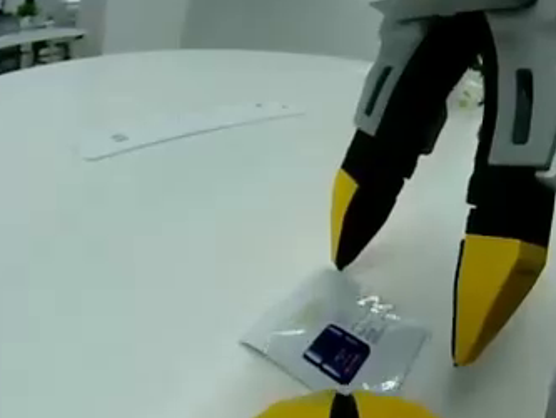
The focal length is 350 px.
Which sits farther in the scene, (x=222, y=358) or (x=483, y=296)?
(x=222, y=358)

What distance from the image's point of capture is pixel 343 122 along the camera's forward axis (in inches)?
17.55

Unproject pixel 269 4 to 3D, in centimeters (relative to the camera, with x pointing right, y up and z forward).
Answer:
(-13.6, 173.6, 266.4)

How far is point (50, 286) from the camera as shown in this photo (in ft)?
0.47

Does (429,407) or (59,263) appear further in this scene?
(59,263)

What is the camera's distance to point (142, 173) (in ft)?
0.82

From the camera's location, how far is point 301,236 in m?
0.21

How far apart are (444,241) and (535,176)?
14.9 centimetres

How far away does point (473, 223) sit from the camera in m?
0.10

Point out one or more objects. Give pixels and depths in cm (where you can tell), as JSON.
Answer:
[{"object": "bench", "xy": [39, 261], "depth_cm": 15.5}, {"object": "clear sachet", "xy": [336, 335]}]

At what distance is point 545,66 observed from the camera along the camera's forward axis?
0.08 metres

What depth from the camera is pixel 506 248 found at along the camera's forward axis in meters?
0.09

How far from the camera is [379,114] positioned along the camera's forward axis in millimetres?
159

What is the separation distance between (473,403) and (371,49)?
259.0 cm

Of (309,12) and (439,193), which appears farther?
(309,12)

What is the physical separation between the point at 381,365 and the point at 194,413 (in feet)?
0.26

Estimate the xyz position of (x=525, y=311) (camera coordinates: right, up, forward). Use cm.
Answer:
(14.8, -6.2, 17.0)

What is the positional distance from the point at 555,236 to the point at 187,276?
1.087 ft
